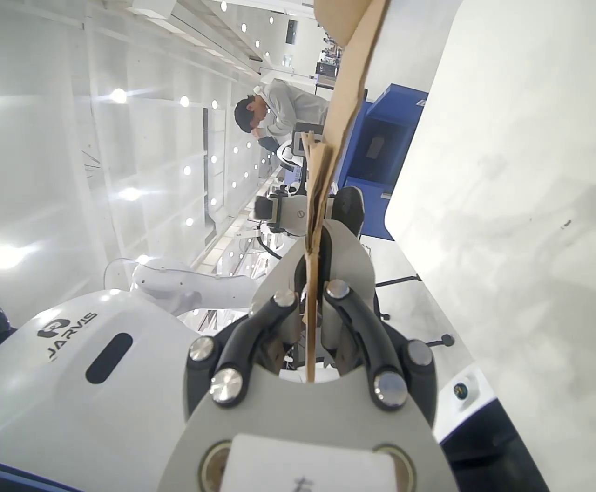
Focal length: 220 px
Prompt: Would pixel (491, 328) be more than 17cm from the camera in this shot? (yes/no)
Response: yes

